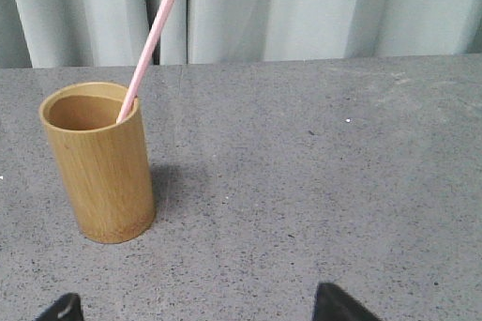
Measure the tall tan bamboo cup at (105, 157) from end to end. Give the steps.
Physical size ≈ 14.7 cm
Edges: (80, 84), (134, 237)
Size in pixels = √((134 - 80)² + (237 - 84)²) = 162 px
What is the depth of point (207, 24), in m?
0.67
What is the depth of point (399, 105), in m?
0.60
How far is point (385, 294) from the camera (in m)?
0.39
